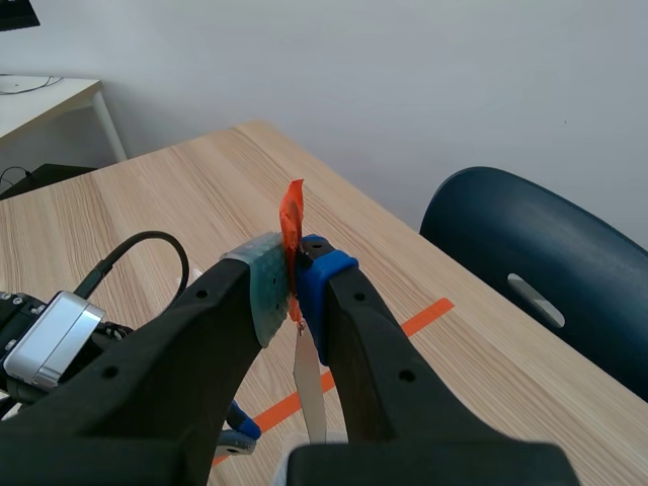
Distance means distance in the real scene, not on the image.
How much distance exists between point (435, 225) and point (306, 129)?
57.1 centimetres

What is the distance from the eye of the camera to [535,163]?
855 millimetres

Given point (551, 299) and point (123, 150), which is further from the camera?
point (123, 150)

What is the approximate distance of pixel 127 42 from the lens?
3.595ft

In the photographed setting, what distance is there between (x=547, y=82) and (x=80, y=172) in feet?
4.552

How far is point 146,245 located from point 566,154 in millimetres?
821

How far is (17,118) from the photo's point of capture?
40.35 inches

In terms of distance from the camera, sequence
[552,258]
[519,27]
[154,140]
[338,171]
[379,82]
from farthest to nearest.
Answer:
[154,140], [338,171], [379,82], [519,27], [552,258]

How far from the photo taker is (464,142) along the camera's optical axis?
915mm

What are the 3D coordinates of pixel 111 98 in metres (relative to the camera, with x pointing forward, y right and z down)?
(1.242, -0.693, -0.451)

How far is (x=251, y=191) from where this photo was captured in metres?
0.732

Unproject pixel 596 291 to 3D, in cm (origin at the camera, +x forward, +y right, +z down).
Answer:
(51.3, 34.9, 6.6)

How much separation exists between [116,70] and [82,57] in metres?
0.112

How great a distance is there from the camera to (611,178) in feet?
2.603

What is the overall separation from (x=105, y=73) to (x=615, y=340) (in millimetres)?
1401

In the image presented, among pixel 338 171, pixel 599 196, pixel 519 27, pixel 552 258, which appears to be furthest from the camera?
pixel 338 171

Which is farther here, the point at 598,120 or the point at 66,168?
the point at 66,168

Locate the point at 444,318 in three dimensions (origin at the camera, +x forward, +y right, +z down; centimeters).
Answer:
(50.7, 14.7, 9.9)

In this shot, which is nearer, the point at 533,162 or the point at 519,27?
the point at 519,27

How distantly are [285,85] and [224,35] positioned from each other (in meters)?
0.194

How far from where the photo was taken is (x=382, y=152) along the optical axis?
1057 mm

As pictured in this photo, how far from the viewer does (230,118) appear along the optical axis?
1.169m

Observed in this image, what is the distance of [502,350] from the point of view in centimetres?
46.9
